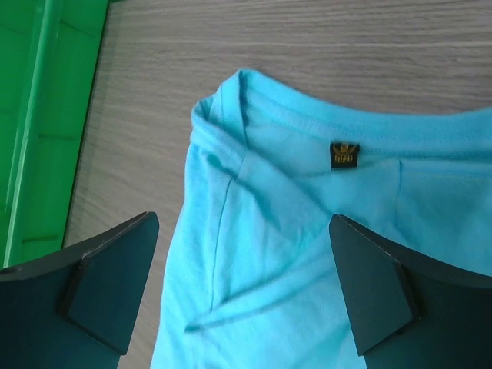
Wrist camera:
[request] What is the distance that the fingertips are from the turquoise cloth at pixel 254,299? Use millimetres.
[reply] About 80 mm
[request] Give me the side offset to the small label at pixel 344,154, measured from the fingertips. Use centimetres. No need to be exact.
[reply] Right: 6 cm
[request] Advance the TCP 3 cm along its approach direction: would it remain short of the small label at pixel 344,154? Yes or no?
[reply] Yes
